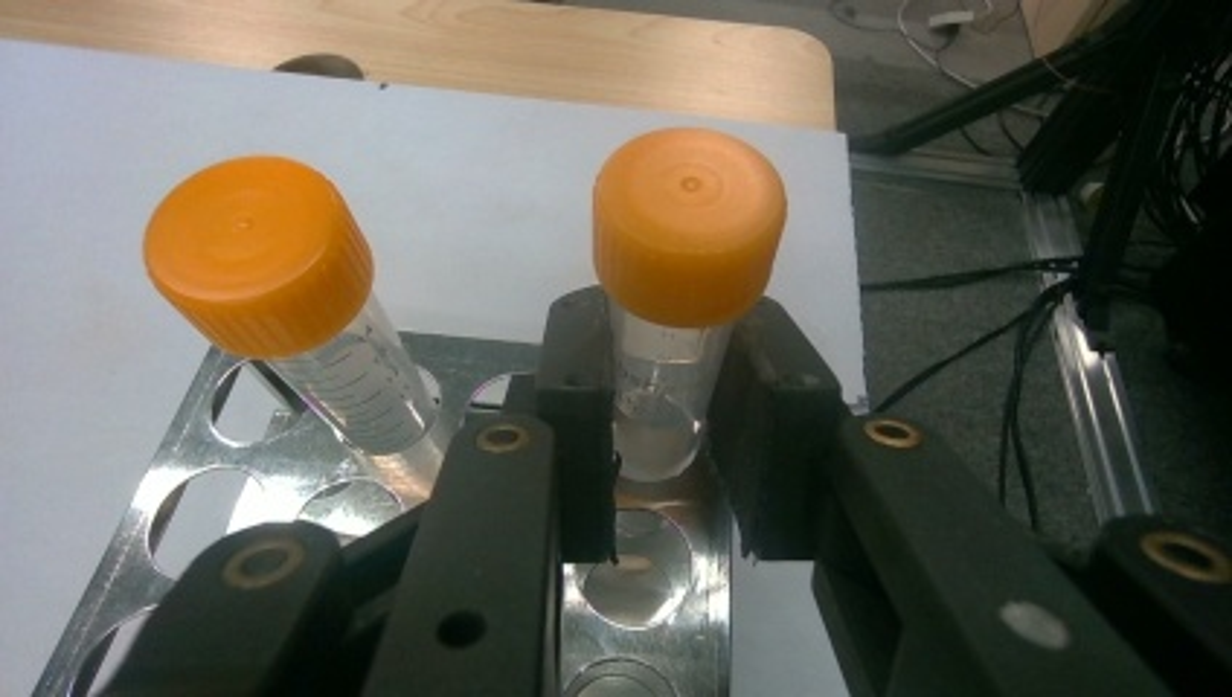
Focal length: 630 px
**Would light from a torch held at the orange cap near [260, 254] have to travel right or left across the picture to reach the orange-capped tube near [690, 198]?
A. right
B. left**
A

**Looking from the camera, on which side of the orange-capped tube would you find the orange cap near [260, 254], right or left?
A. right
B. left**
B

